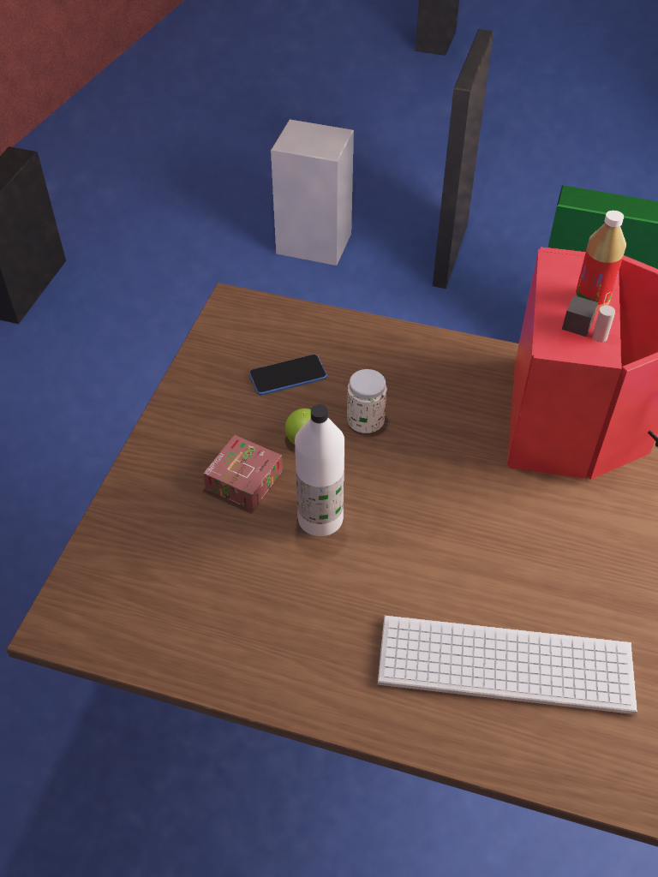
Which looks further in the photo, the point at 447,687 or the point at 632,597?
the point at 632,597

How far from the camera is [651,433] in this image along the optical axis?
6.211ft

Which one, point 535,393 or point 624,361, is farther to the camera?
point 624,361

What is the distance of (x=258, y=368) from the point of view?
212.5cm

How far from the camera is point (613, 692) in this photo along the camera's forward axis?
1.617 meters

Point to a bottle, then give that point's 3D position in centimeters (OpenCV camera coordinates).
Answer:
(320,474), at (-1.6, 6.3, 169.6)

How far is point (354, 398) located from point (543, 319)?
0.408 m

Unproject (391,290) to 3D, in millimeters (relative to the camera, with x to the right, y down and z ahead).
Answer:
(237, -564, 3659)

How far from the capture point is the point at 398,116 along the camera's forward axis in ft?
14.615

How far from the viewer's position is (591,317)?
1716 millimetres

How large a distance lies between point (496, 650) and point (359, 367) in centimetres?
74.1

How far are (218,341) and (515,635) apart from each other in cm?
95.9

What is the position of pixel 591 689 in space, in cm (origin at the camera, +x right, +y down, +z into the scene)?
(44.4, 42.4, 162.0)

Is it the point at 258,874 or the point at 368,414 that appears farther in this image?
the point at 258,874

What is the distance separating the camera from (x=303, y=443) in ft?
5.471

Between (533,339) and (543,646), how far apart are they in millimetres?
547

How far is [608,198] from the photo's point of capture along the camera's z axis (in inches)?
114.69

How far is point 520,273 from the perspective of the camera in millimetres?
3725
